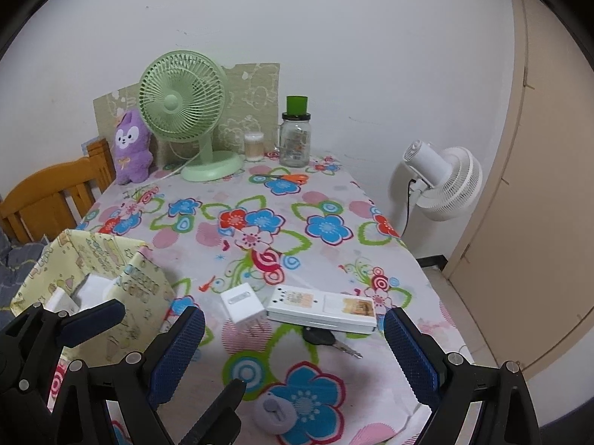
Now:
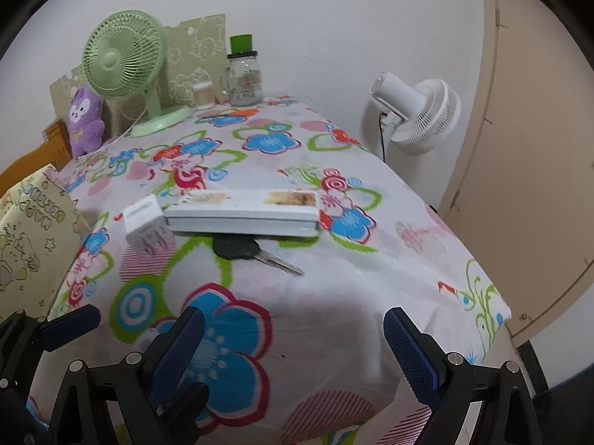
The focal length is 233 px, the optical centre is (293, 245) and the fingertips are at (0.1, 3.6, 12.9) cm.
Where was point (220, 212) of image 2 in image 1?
[312, 315]
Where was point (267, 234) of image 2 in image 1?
[340, 330]
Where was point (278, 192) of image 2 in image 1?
[348, 299]
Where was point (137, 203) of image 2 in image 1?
[235, 290]
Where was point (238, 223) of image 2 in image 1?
[322, 323]
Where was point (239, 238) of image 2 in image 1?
[321, 331]
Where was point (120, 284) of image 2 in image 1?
[226, 355]
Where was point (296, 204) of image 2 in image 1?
[362, 314]
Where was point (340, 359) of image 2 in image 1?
[382, 406]
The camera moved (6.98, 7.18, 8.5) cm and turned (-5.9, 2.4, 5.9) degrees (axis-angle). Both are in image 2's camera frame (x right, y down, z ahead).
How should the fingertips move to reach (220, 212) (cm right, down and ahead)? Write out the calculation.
In image 1: (312, 315)
Lens distortion: small
With the camera's turn undone = (312, 315) rotated by (5.9, -2.4, -5.9) degrees = (308, 288)
Shift in x = 308 - 220 = 88 px
Pixels from centre = 308 - 293 = 15 px
Depth = (focal length * move right - pixels from centre * move ahead) / shift = (233 * 6.98 - 15 * 8.5) / 88 = (1626.34 - 127.5) / 88 = 1498.84 / 88 = 17.0 cm
Right of the camera ~ -5.6 cm
Down from the camera ~ -2.5 cm
Offset = (right, down, depth) - fingertips = (-5.6, -2.5, 17.0) - (0.1, 3.6, 12.9) = (-5.7, -6.1, 4.1) cm
Between the fingers? no
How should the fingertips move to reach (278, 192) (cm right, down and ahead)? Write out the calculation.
In image 1: (348, 299)
Lens distortion: small
With the camera's turn undone = (348, 299) rotated by (5.9, -2.4, -5.9) degrees = (341, 269)
Shift in y = 269 - 192 = 77 px
Pixels from centre = 269 - 245 = 24 px
Depth = (focal length * move down - pixels from centre * move ahead) / shift = (233 * 7.18 - 24 * 8.5) / 77 = (1672.94 - 204) / 77 = 1468.94 / 77 = 19.1 cm
Right of the camera = (x - centre x) * depth / focal length = (278 - 293) * 19.1 / 233 = -1.2 cm
Down from the camera = (y - centre y) * depth / focal length = (192 - 245) * 19.1 / 233 = -4.3 cm
Offset = (right, down, depth) - fingertips = (-1.2, -4.3, 19.1) - (0.1, 3.6, 12.9) = (-1.3, -7.9, 6.2) cm
Between the fingers? no
